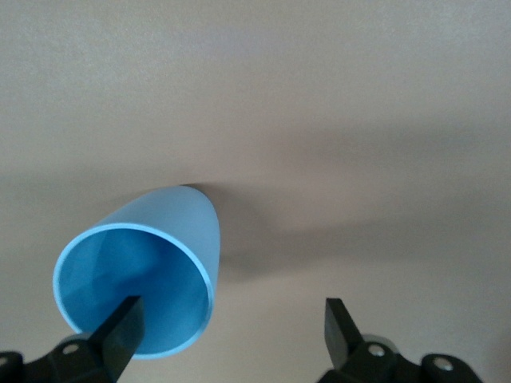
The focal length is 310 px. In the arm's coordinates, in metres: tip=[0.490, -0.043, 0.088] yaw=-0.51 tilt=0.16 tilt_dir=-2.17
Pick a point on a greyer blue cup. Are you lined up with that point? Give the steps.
Greyer blue cup: pixel (153, 250)
Where the gripper would land: (244, 234)
Offset right in the image ~ -0.068 m
Offset up in the image ~ -0.003 m
Image right, in the arm's axes = (cos(yaw), sin(yaw)) = (cos(-0.51), sin(-0.51)) = (0.873, -0.488)
Image up, in the arm's axes = (-sin(yaw), cos(yaw)) = (0.488, 0.873)
Move = offset right * image right + offset up * image up = -0.068 * (0.873, -0.488) + (-0.003) * (0.488, 0.873) = (-0.061, 0.031) m
Target = tip + move = (0.490, -0.043) + (-0.061, 0.031) = (0.429, -0.012) m
Distance to move = sqrt((-0.061)**2 + 0.031**2) = 0.068 m
Lined up (within 0.02 m)? 0.068 >= 0.02, so no
